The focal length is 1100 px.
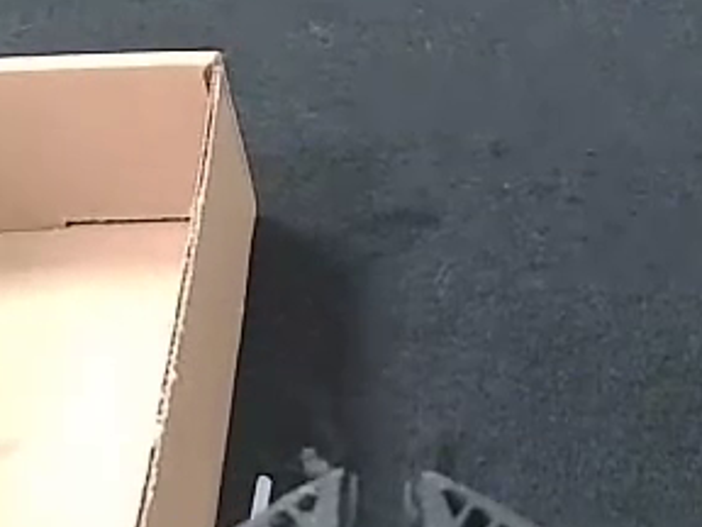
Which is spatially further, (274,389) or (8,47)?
(8,47)

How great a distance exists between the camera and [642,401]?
0.29m

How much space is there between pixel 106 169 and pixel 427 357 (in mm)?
122

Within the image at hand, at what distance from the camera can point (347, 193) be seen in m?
0.36

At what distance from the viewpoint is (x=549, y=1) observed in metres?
0.41

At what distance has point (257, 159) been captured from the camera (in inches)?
14.85

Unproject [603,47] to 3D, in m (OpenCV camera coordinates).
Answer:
(0.090, -0.077, 0.389)

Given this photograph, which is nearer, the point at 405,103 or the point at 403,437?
the point at 403,437

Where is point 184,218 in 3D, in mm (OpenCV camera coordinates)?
(-55, -15, 372)

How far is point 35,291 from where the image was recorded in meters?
0.36

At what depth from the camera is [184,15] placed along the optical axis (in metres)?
0.43

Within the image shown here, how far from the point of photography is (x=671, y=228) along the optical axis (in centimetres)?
33.0

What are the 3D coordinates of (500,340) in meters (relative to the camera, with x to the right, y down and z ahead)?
(0.043, 0.022, 0.312)

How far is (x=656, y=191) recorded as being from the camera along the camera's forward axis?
1.119ft

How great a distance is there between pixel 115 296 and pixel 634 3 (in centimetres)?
21.3

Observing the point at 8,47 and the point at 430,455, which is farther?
the point at 8,47

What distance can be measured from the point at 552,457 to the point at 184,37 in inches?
8.87

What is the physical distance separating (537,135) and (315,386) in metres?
0.12

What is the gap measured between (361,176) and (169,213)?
0.07 meters

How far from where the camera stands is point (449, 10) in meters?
0.41

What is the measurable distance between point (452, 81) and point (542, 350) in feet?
0.40
